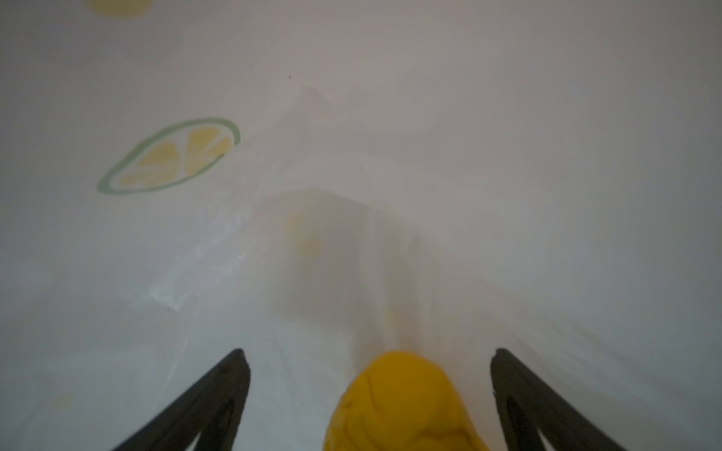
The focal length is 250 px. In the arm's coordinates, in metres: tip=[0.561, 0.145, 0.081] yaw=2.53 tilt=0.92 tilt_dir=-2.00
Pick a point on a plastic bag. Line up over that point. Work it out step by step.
Plastic bag: pixel (352, 156)
Where the gripper would land: (391, 356)
Error right in the image ≈ -0.025 m
Error up in the image ≈ 0.137 m
Image right, in the arm's axes = (cos(yaw), sin(yaw)) = (cos(2.53), sin(2.53)) = (-0.819, 0.574)
Image up, in the arm's axes = (-sin(yaw), cos(yaw)) = (-0.574, -0.819)
Move = error right × image right + error up × image up = -0.025 × (-0.819, 0.574) + 0.137 × (-0.574, -0.819) = (-0.058, -0.127) m
New position = tip + move = (0.561, 0.145) + (-0.058, -0.127) = (0.503, 0.018) m
Distance to move = √((-0.058)² + (-0.127)²) = 0.140 m
Lined up before the move (within 0.02 m)? 0.140 ≥ 0.02, so no
